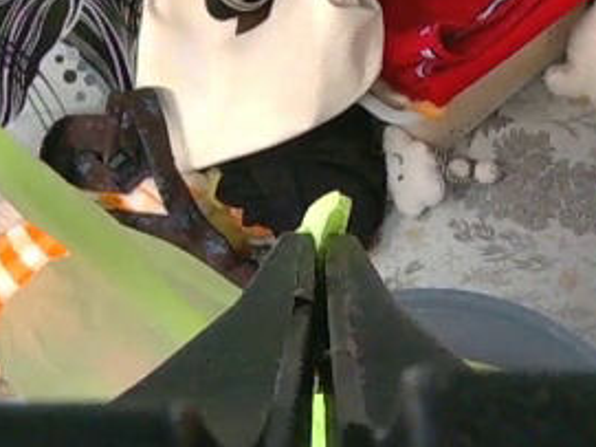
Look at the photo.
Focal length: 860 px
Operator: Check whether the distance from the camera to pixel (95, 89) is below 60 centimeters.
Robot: no
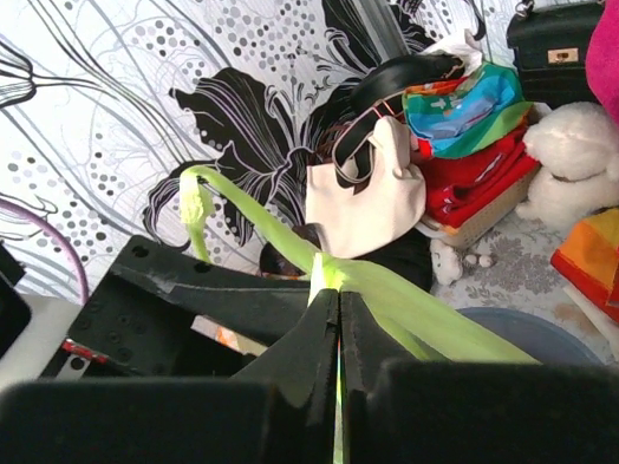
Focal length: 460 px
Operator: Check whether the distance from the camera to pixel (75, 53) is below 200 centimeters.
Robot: yes
